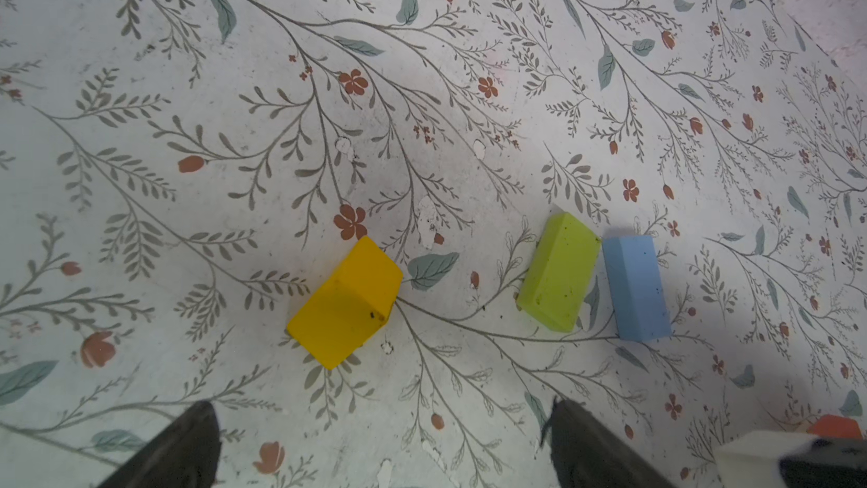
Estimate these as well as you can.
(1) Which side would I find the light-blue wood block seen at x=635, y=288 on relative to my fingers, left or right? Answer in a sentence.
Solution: The lateral correction needed for the light-blue wood block seen at x=635, y=288 is to the right.
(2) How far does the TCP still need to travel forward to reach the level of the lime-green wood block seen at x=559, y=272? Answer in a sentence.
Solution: The along-axis distance from the fingertips to the lime-green wood block seen at x=559, y=272 works out to 10.7 cm.
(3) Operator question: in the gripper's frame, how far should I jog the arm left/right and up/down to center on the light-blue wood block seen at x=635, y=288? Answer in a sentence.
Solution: To center the light-blue wood block seen at x=635, y=288 on the tool axis, the gripper moves 15.6 cm right and 4.6 cm down.
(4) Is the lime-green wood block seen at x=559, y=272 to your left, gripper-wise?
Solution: no
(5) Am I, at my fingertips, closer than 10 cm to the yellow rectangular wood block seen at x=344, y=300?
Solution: yes
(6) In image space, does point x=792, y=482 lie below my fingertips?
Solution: Yes.
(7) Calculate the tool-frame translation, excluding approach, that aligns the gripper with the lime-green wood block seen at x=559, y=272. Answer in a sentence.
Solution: Aligning the claw with the lime-green wood block seen at x=559, y=272 in the gripper's own frame takes 10.0 cm right and 2.9 cm down.
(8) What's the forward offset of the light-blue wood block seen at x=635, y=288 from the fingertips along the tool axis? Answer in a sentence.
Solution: The gripper's remaining advance to be level with the light-blue wood block seen at x=635, y=288 is 11.6 cm.
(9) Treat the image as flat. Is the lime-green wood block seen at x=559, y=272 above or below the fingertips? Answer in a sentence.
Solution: The lime-green wood block seen at x=559, y=272 appears above the fingertips in the image.
